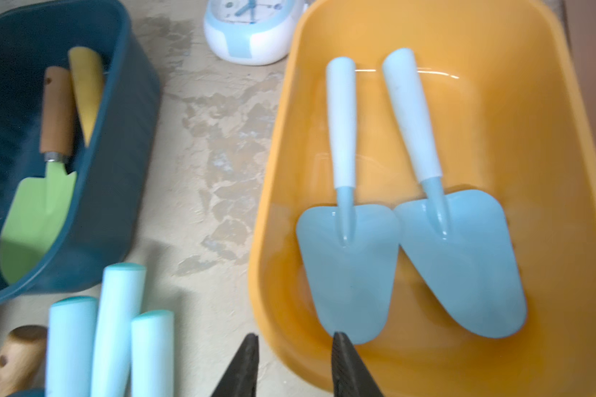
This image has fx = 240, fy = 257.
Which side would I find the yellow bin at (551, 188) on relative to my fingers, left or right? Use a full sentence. To reach the yellow bin at (551, 188), the hand has to go right.
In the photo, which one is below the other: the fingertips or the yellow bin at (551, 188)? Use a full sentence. In the photo, the fingertips are below the yellow bin at (551, 188).
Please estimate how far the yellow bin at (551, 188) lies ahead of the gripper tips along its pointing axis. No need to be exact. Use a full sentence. The forward offset of the yellow bin at (551, 188) from the gripper's fingertips along the gripper's pointing direction is 7 cm.
